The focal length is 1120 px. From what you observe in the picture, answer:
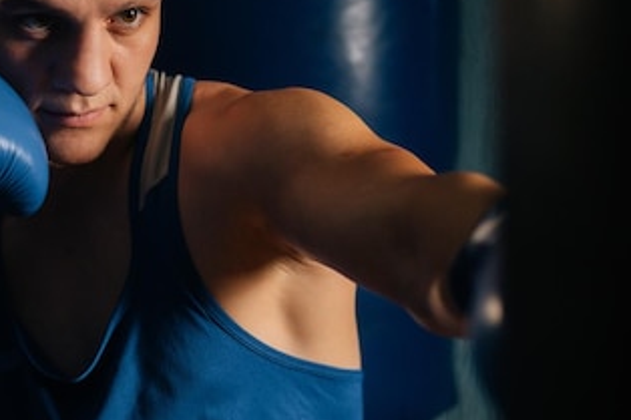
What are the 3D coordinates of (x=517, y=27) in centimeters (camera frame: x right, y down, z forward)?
(6, -5, 33)

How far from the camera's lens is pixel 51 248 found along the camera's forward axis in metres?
1.17

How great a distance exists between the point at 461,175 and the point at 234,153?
361mm

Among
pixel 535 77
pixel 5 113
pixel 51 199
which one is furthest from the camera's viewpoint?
pixel 51 199

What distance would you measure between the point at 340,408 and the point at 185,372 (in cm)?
19

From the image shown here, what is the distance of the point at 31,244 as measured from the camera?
3.92ft

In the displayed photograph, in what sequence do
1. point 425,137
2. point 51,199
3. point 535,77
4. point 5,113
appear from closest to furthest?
1. point 535,77
2. point 5,113
3. point 51,199
4. point 425,137

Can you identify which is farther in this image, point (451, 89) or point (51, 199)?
point (451, 89)

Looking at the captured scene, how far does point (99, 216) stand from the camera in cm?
113

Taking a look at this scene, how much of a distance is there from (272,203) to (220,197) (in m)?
0.09

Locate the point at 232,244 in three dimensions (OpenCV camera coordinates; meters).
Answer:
(-0.08, 0.03, 1.04)

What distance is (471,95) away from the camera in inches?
66.6

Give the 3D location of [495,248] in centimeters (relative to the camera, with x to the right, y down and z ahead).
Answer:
(7, 2, 46)

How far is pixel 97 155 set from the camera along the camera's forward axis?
1.08 m

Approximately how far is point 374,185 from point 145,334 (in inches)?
14.2

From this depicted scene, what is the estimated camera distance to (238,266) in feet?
3.44

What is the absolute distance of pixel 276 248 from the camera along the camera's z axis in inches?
41.4

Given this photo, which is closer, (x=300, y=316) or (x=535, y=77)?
(x=535, y=77)

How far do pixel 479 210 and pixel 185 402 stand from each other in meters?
0.52

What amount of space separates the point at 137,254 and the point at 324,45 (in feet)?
1.36

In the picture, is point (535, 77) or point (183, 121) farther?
point (183, 121)

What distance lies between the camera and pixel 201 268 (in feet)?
3.44

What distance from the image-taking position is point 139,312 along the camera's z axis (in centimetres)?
108
